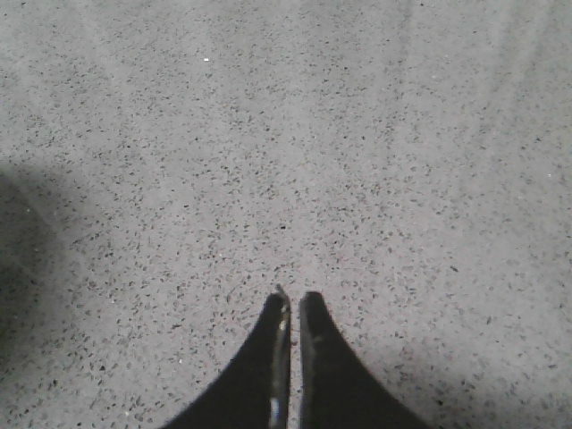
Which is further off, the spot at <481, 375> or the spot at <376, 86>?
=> spot at <376, 86>
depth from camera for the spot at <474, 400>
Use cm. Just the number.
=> 18
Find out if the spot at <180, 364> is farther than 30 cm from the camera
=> No.
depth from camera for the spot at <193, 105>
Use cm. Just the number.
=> 32
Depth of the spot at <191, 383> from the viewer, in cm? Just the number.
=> 19
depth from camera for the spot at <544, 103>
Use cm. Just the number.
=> 29
